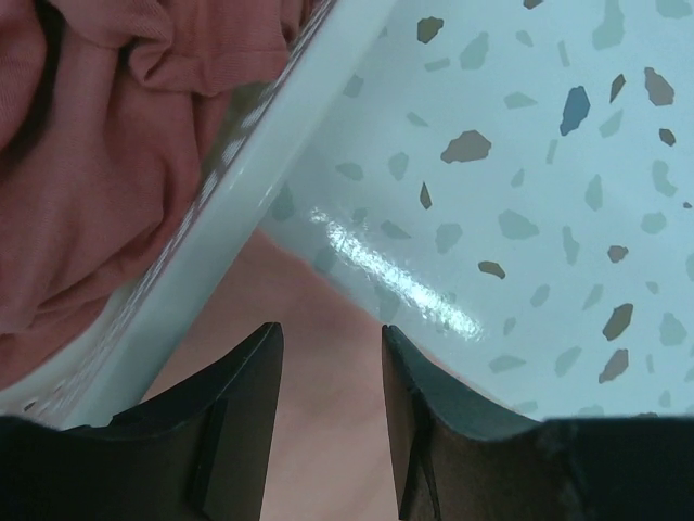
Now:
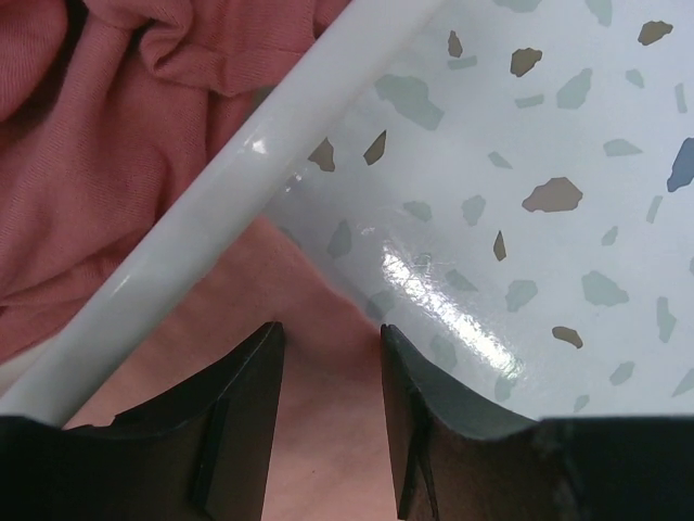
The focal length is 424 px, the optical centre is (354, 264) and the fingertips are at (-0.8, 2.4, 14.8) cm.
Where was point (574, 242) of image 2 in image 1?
[488, 186]
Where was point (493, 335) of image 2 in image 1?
[429, 276]
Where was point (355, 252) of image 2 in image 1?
[298, 213]
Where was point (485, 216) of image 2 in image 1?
[409, 170]
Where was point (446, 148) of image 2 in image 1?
[368, 111]
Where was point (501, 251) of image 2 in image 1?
[427, 200]
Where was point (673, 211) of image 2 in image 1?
[567, 151]
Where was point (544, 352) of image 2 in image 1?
[474, 285]
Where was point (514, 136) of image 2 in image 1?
[427, 97]
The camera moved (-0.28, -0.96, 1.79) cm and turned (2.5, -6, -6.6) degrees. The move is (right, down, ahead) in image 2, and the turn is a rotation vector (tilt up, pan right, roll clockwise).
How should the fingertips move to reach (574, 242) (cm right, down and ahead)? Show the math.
Match in image 1: (488, 186)
Lens distortion: small
Corrected for the turn = (488, 186) rotated by (-2.5, 6, 6.6) degrees = (545, 221)
Parallax in x = 545 - 574 = -29 px
Pixels from centre = 545 - 354 = 191 px
Depth = (focal length * move right - pixels from centre * move ahead) / parallax = (424 * (-0.28) - 191 * 1.79) / (-29) = (-118.72 - 341.89) / (-29) = -460.61 / (-29) = 15.9 cm
Right of the camera = (x - centre x) * depth / focal length = (574 - 354) * 15.9 / 424 = 8.2 cm
Down from the camera = (y - centre y) * depth / focal length = (242 - 264) * 15.9 / 424 = -0.8 cm
From the fingertips = (right, down, depth) - fingertips = (8.2, -0.8, 15.9) - (-0.8, 2.4, 14.8) = (9.0, -3.2, 1.1) cm
Between the fingers? no
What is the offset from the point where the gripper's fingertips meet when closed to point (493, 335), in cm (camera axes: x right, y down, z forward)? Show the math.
Match in image 1: (429, 276)
Lens distortion: small
Corrected for the turn = (429, 276) rotated by (-2.5, 6, 6.6) degrees = (473, 306)
Parallax in y = 306 - 335 = -29 px
Pixels from centre = 306 - 264 = 42 px
Depth = (focal length * move down - pixels from centre * move ahead) / parallax = (424 * (-0.96) - 42 * 1.79) / (-29) = (-407.04 - 75.18) / (-29) = -482.22 / (-29) = 16.6 cm
Right of the camera = (x - centre x) * depth / focal length = (493 - 354) * 16.6 / 424 = 5.4 cm
Down from the camera = (y - centre y) * depth / focal length = (335 - 264) * 16.6 / 424 = 2.8 cm
From the fingertips = (right, down, depth) - fingertips = (5.4, 2.8, 16.6) - (-0.8, 2.4, 14.8) = (6.2, 0.4, 1.8) cm
Between the fingers? no
